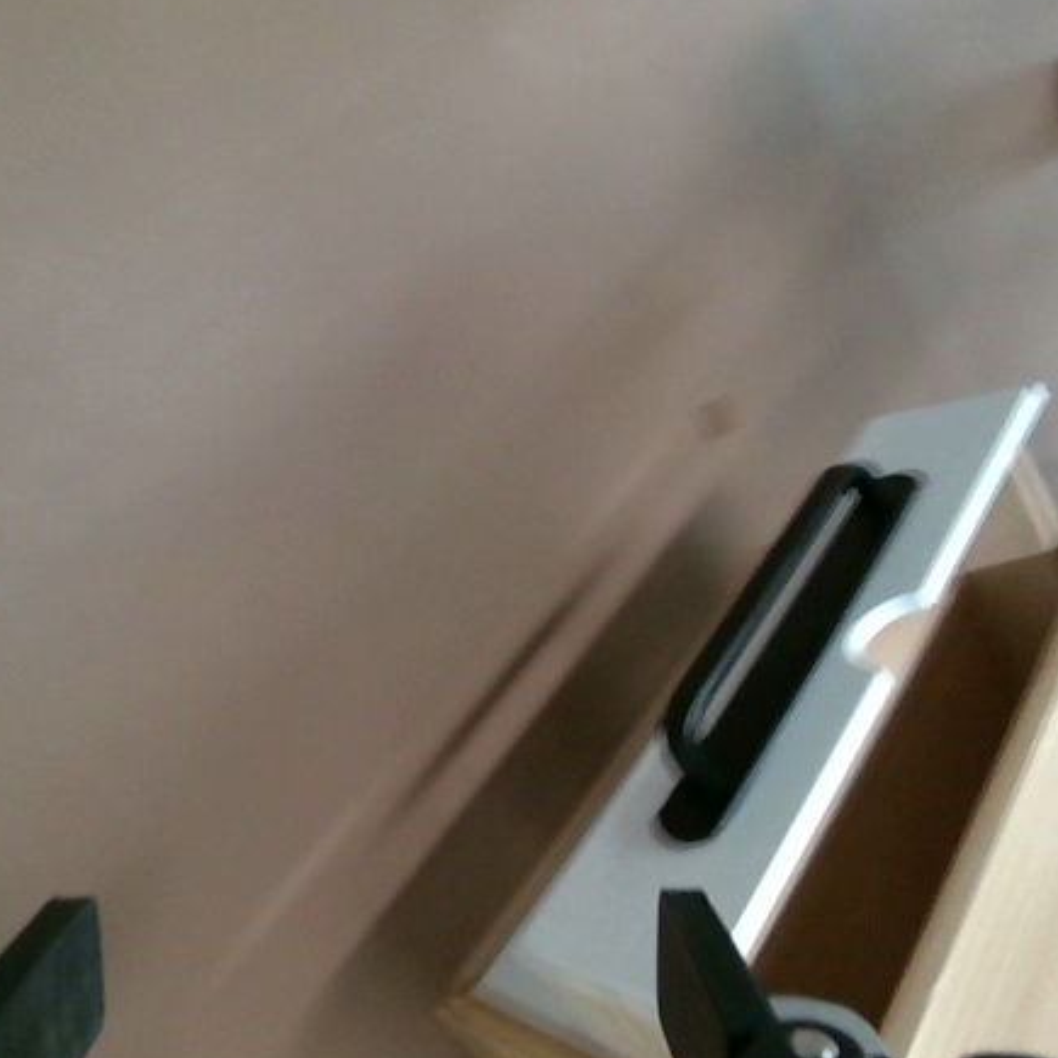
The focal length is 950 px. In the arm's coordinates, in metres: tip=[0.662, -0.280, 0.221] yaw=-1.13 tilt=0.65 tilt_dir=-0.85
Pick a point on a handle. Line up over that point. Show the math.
Handle: pixel (781, 650)
Going straight down, the gripper lands at: (55, 769)
Offset right in the picture ≈ 0.227 m
Offset up in the picture ≈ 0.038 m
Picture right, in the arm's axes = (cos(yaw), sin(yaw)) = (cos(-1.13), sin(-1.13)) = (0.427, -0.904)
Picture up, in the arm's axes = (-sin(yaw), cos(yaw)) = (0.904, 0.427)
Move = offset right * picture right + offset up * picture up = 0.227 * (0.427, -0.904) + 0.038 * (0.904, 0.427) = (0.131, -0.189) m
Target = tip + move = (0.662, -0.280) + (0.131, -0.189) = (0.793, -0.469) m
Distance to move = sqrt(0.131^2 + (-0.189)^2) = 0.230 m
Already lined up (within 0.02 m)? 0.230 >= 0.02, so no
